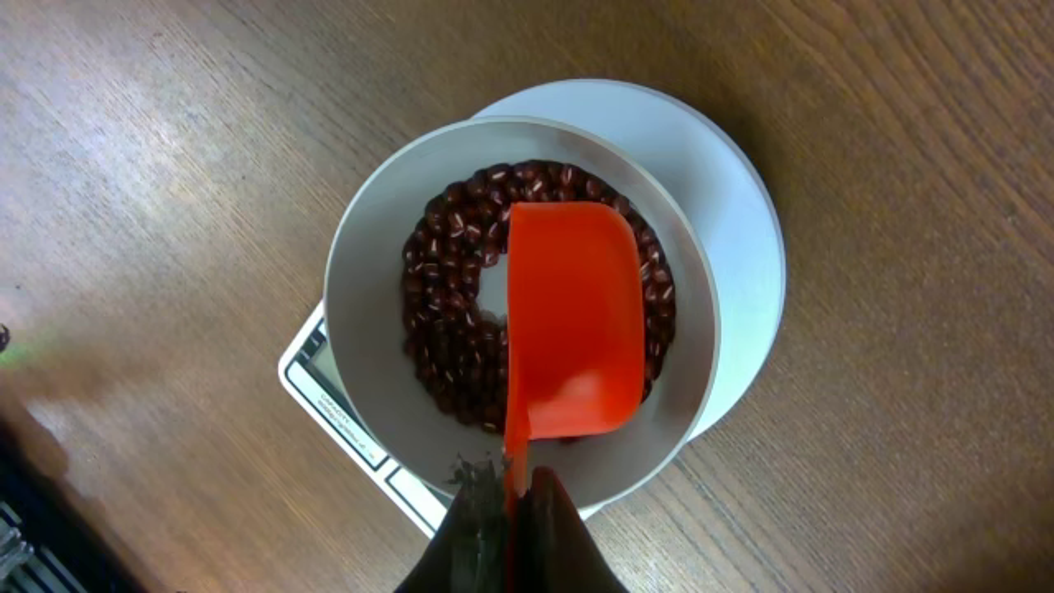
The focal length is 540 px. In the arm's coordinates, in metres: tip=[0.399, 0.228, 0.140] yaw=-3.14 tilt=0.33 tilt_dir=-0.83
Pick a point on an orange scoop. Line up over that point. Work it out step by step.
Orange scoop: at (577, 302)
Going straight down, the gripper lands at: (599, 315)
Error right in the picture ≈ 0.006 m, after correcting for the viewing angle (in raw pixels, the point is left of the landing spot)
Error up in the picture ≈ 0.030 m
Picture right, in the arm's axes = (cos(yaw), sin(yaw)) = (cos(-3.14), sin(-3.14)) = (-1.000, -0.002)
Picture up, in the arm's axes = (-sin(yaw), cos(yaw)) = (0.002, -1.000)
Move = error right · picture right + error up · picture up = 0.006 · (-1.000, -0.002) + 0.030 · (0.002, -1.000) = (-0.006, -0.030) m
Target = tip + move = (0.399, 0.228) + (-0.006, -0.030) = (0.393, 0.198) m
Distance to move = √((-0.006)² + (-0.030)²) = 0.031 m
Lined up before moving (within 0.02 m)? 0.031 ≥ 0.02, so no
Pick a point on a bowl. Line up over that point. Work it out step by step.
Bowl: at (601, 463)
Going straight down, the gripper lands at: (599, 315)
Error right in the picture ≈ 0.009 m
Error up in the picture ≈ -0.033 m
Picture right, in the arm's axes = (cos(yaw), sin(yaw)) = (cos(-3.14), sin(-3.14)) = (-1.000, -0.002)
Picture up, in the arm's axes = (-sin(yaw), cos(yaw)) = (0.002, -1.000)
Move = error right · picture right + error up · picture up = 0.009 · (-1.000, -0.002) + (-0.033) · (0.002, -1.000) = (-0.009, 0.033) m
Target = tip + move = (0.399, 0.228) + (-0.009, 0.033) = (0.390, 0.261) m
Distance to move = √((-0.009)² + 0.033²) = 0.034 m
Lined up before moving (within 0.02 m)? 0.034 ≥ 0.02, so no
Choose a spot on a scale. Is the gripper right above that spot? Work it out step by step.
Scale: at (634, 116)
Going straight down, the gripper lands at: (599, 315)
Error right in the picture ≈ 0.013 m
Error up in the picture ≈ 0.079 m
Picture right, in the arm's axes = (cos(yaw), sin(yaw)) = (cos(-3.14), sin(-3.14)) = (-1.000, -0.002)
Picture up, in the arm's axes = (-sin(yaw), cos(yaw)) = (0.002, -1.000)
Move = error right · picture right + error up · picture up = 0.013 · (-1.000, -0.002) + 0.079 · (0.002, -1.000) = (-0.013, -0.079) m
Target = tip + move = (0.399, 0.228) + (-0.013, -0.079) = (0.386, 0.149) m
Distance to move = √((-0.013)² + (-0.079)²) = 0.080 m
Lined up (within 0.02 m)? 0.080 ≥ 0.02, so no
